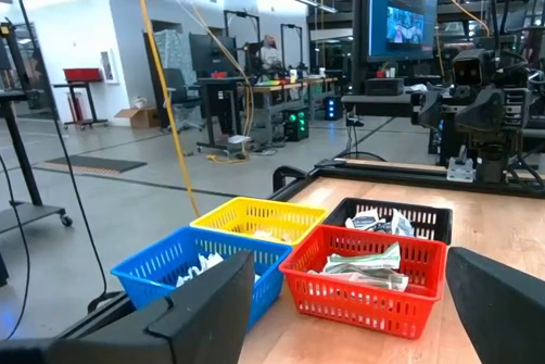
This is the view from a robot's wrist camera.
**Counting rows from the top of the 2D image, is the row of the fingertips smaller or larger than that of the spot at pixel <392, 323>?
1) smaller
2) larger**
1)

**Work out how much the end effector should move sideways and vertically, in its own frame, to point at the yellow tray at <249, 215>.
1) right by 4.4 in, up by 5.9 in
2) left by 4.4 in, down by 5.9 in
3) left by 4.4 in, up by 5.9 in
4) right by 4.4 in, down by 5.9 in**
2)

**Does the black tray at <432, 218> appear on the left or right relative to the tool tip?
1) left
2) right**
2)

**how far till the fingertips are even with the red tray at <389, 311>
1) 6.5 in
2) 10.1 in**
1)

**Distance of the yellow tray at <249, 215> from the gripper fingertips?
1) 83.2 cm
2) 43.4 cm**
2)

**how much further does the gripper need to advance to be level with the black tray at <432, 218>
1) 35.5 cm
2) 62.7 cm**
1)

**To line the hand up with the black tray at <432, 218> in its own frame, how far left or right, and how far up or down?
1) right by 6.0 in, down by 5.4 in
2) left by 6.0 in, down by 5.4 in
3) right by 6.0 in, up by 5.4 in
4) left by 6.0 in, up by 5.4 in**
1)

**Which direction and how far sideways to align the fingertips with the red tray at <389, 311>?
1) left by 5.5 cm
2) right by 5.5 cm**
2)

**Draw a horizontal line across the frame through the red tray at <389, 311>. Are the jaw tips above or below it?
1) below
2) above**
2)

